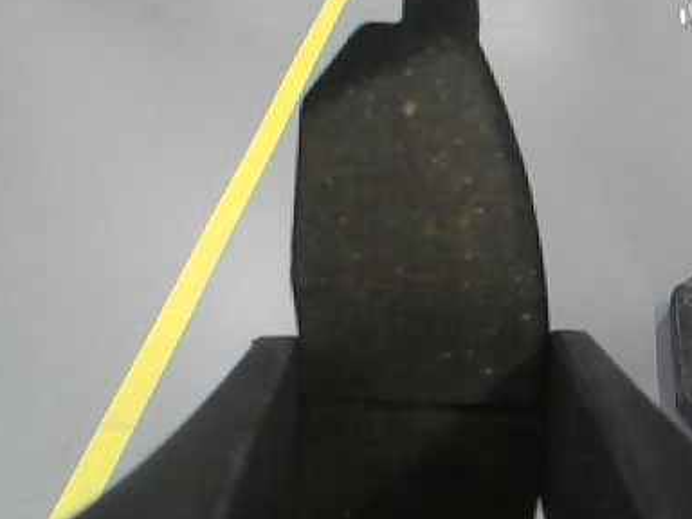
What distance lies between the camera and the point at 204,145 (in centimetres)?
187.6

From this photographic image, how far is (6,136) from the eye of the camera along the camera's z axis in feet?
6.449

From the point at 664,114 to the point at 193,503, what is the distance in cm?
190.4

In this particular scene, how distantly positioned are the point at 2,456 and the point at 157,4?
1393mm

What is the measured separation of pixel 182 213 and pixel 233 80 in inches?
18.53

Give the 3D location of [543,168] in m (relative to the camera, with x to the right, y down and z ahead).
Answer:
(0.391, -0.178, 1.737)

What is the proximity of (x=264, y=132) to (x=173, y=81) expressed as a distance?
0.317m

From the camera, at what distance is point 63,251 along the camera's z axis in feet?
5.473

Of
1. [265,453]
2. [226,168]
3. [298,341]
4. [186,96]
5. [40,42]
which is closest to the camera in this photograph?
[265,453]

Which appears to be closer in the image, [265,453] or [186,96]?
[265,453]

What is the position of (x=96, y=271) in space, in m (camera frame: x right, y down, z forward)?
(-0.436, 0.019, 1.624)

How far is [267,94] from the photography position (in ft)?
6.564

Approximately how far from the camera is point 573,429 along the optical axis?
10.6 cm

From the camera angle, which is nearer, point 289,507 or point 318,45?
point 289,507

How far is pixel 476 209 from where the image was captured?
0.395 feet

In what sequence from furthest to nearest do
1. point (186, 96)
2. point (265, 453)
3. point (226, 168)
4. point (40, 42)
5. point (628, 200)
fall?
point (40, 42)
point (186, 96)
point (226, 168)
point (628, 200)
point (265, 453)

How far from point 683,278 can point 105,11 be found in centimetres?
164.3

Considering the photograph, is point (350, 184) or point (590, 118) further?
point (590, 118)

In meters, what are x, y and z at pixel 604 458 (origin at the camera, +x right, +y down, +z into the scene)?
(0.027, 0.021, 0.093)

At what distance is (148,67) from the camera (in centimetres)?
212.8

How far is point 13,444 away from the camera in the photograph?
53.92 inches

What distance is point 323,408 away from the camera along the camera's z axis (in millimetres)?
124

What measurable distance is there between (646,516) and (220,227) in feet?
5.314
